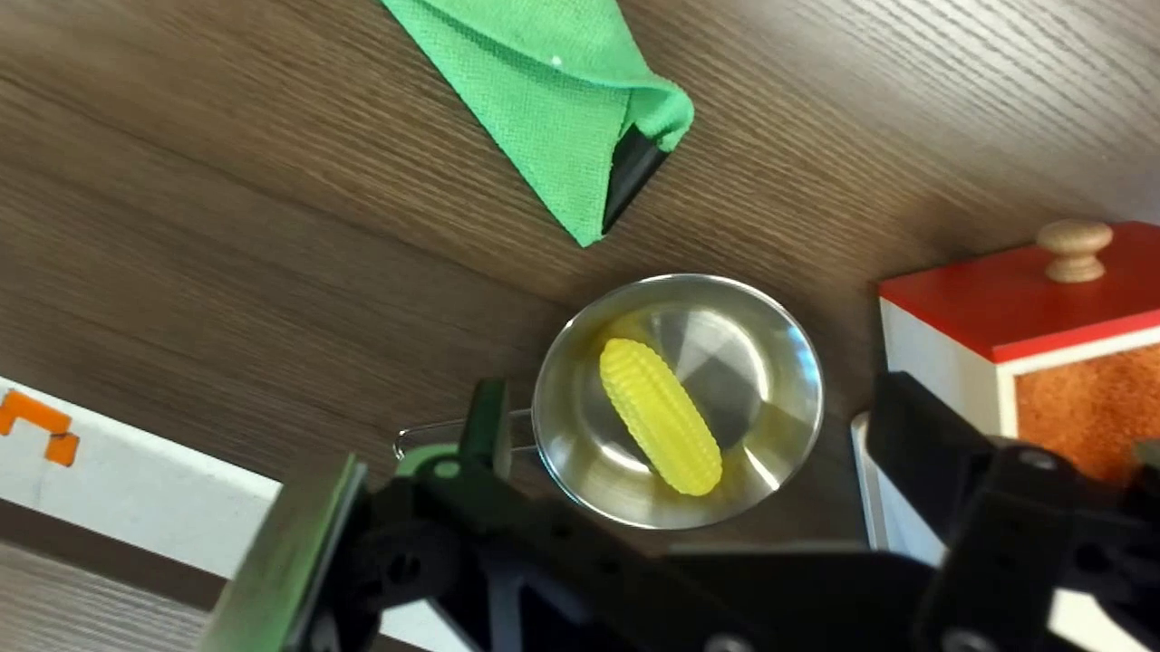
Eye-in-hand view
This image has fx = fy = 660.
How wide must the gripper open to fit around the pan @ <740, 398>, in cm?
14 cm
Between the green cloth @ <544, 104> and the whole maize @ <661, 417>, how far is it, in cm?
15 cm
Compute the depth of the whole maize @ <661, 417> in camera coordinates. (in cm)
32 cm
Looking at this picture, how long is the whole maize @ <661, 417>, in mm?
98 mm
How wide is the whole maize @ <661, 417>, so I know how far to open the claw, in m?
0.04 m
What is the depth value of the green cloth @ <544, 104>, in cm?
28 cm
